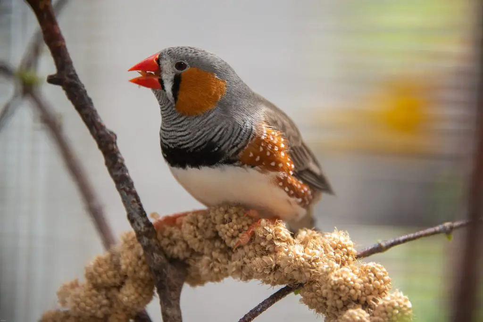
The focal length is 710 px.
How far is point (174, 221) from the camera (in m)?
0.252
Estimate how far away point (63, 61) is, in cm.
22.8
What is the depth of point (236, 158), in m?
0.244
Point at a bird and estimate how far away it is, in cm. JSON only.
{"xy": [230, 140], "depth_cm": 24.5}
